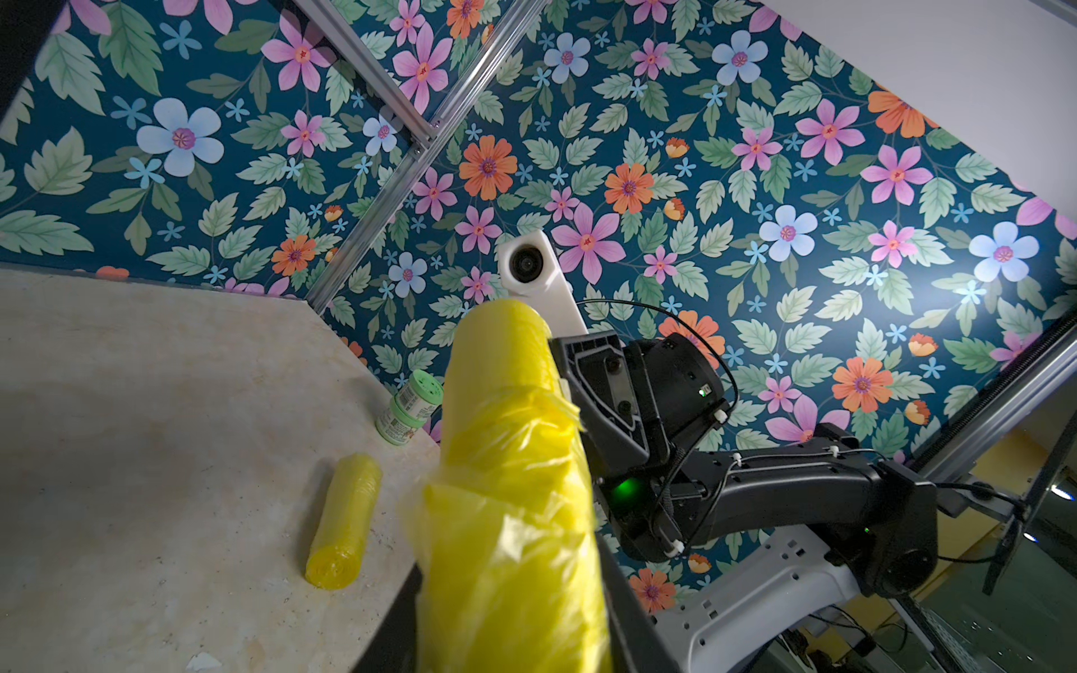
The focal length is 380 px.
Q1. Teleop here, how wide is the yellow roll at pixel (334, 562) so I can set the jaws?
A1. My estimate is 0.050 m.

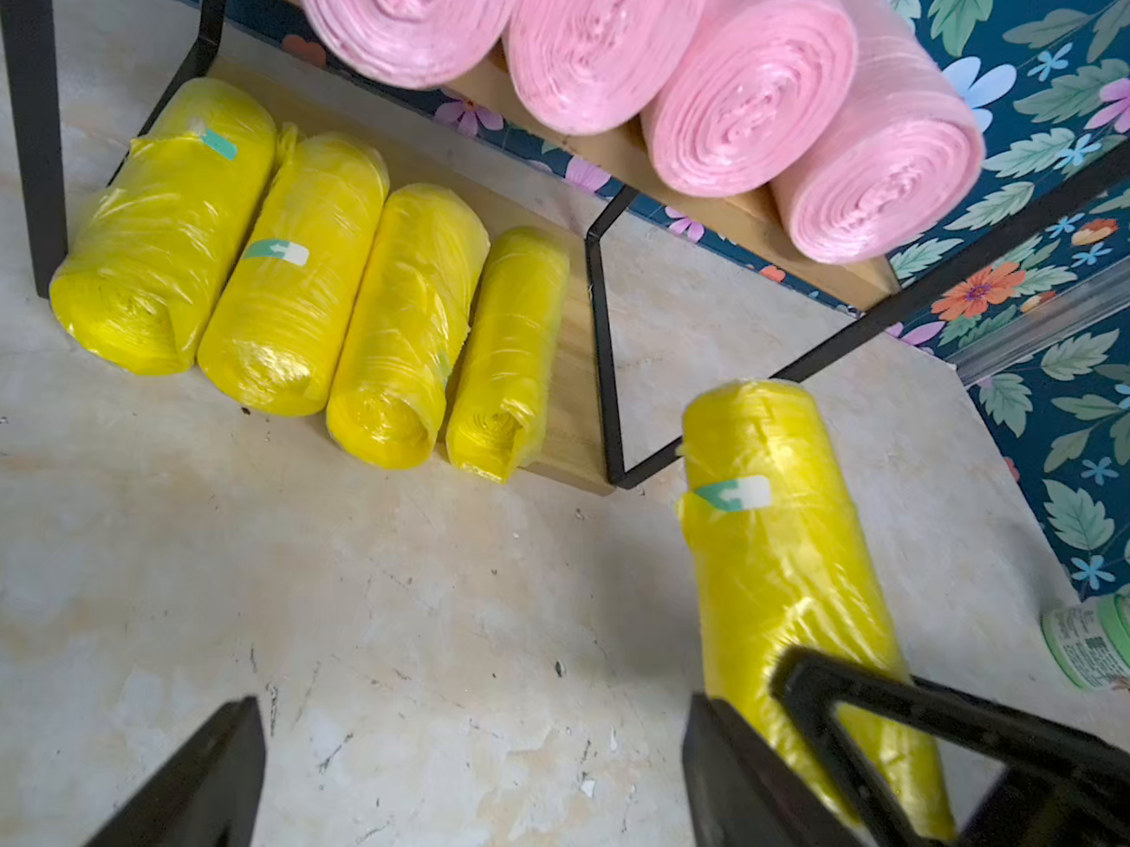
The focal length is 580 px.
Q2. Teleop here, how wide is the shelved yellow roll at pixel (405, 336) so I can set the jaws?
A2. My estimate is 0.051 m.

